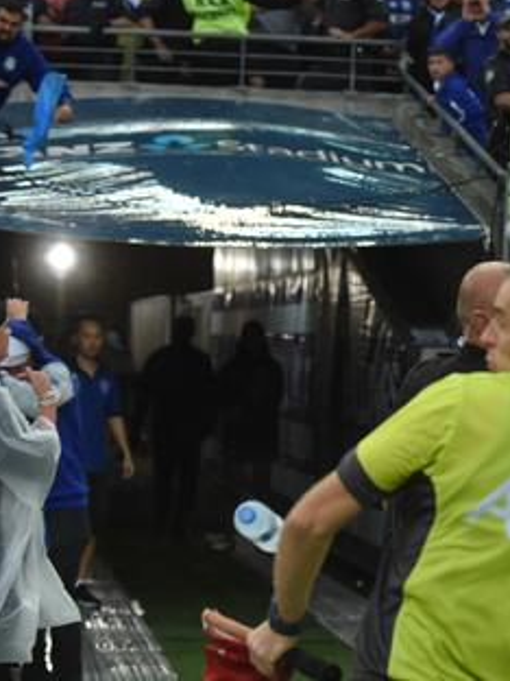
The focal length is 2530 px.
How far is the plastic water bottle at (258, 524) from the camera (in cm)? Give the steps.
Endpoints: (235, 507), (280, 540)
Real size ≈ 11.7 cm
Apparent size = √((280 − 235)² + (540 − 507)²) = 56 px
Depth = focal length × real size ÷ apparent size = 2530 × 11.7 ÷ 56 = 528.6 cm
